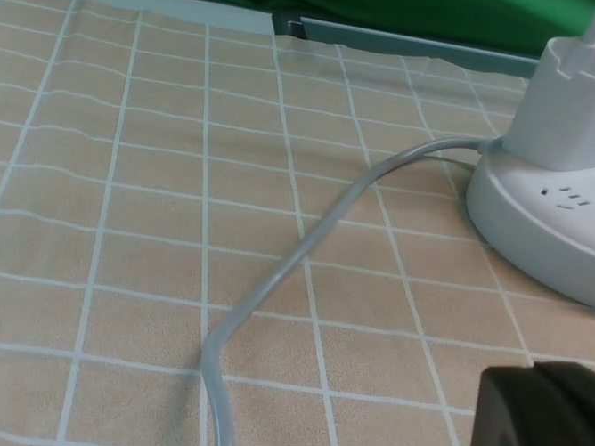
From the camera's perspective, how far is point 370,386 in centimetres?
32.5

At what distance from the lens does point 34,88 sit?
44.5cm

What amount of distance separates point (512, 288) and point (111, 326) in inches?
7.79

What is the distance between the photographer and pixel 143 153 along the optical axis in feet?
1.379

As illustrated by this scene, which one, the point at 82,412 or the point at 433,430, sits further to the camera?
the point at 433,430

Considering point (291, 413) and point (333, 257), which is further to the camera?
point (333, 257)

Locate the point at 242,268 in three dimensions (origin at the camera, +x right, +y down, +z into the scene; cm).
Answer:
(-2.5, 2.1, 36.4)

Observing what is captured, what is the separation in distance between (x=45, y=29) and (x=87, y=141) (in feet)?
0.431

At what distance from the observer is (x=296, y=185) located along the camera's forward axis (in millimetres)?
431

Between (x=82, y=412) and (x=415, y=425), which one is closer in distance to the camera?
(x=82, y=412)

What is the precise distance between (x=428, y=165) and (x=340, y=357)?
0.184 m

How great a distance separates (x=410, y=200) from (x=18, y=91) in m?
0.226

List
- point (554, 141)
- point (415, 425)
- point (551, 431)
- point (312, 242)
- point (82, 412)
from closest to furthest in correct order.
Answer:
point (551, 431) → point (82, 412) → point (415, 425) → point (312, 242) → point (554, 141)

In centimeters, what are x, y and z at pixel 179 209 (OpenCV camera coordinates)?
(-5.7, -0.7, 38.8)

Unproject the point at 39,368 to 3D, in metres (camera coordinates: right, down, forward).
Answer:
(-0.094, 0.054, 0.289)

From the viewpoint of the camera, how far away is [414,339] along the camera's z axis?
35.5 centimetres

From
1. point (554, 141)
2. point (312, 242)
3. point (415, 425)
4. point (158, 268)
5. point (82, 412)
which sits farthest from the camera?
point (554, 141)

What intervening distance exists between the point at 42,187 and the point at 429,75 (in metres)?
0.317

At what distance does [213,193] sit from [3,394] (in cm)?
16.2

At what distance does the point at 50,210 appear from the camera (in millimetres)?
363

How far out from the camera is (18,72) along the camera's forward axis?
455 mm

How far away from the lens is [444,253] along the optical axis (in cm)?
41.3

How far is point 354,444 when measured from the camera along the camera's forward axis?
29.9cm
